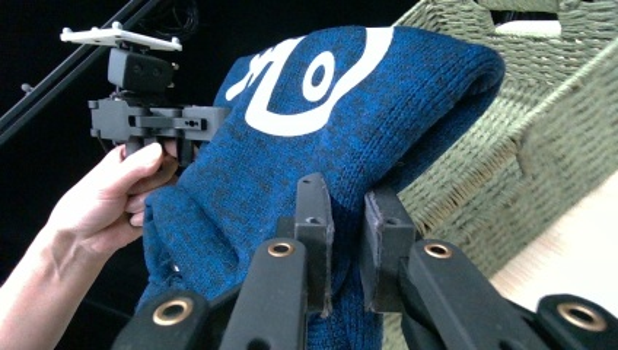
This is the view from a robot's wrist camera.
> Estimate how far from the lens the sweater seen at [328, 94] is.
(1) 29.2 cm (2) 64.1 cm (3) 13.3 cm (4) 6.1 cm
3
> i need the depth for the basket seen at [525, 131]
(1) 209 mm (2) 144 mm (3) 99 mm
1
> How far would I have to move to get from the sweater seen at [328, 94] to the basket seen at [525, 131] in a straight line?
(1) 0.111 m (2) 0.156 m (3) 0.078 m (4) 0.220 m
2
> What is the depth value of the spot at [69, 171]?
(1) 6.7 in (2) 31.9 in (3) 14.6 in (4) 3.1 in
2
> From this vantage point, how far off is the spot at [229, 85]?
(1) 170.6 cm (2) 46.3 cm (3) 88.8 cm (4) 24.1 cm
4
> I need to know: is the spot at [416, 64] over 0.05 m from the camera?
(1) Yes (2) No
1
